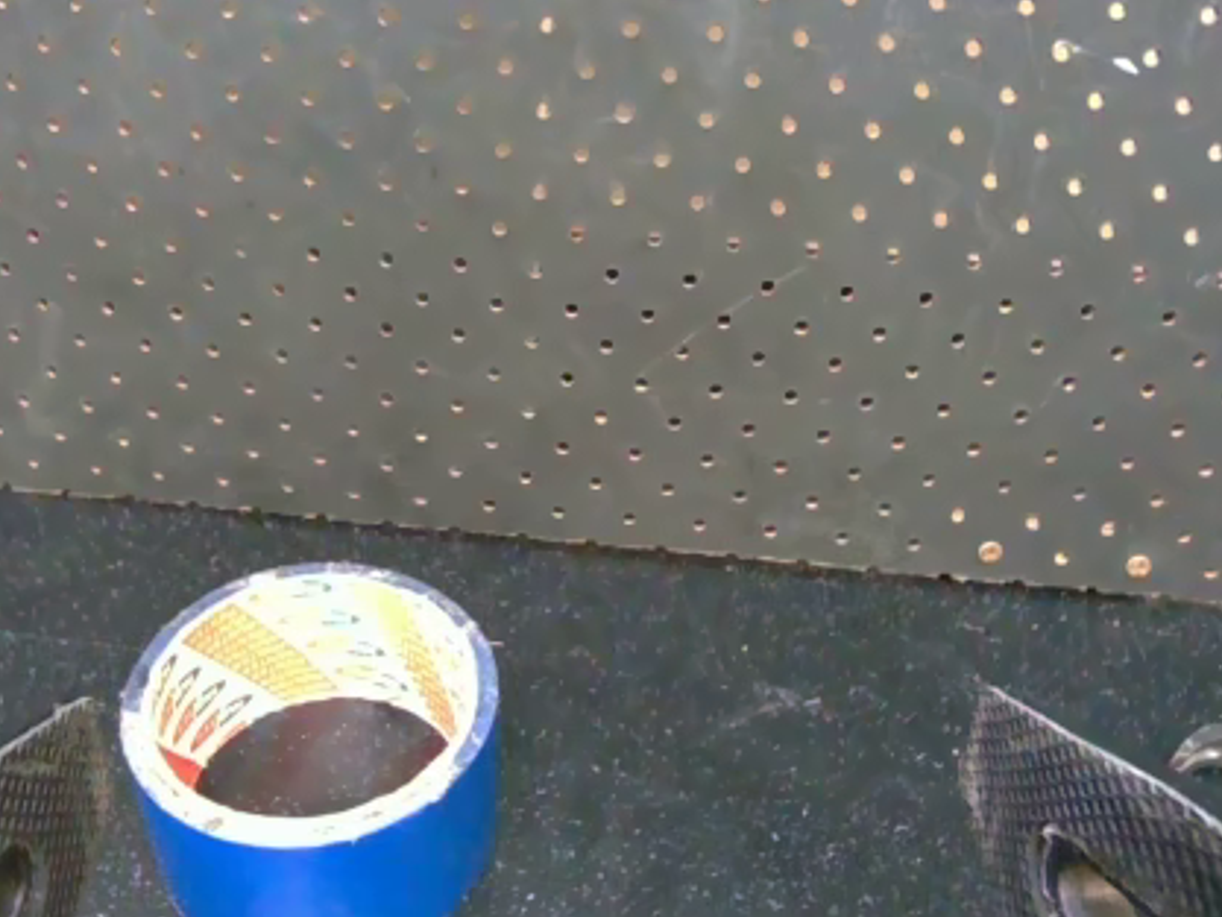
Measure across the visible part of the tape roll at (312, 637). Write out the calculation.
Actual size ≈ 8.5 cm
Edge pixels: (124, 750), (496, 745)
Size in the image = √((496 - 124)² + (750 - 745)²) = 372 px
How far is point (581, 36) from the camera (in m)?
0.29
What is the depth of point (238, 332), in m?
0.34
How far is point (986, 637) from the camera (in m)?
0.32
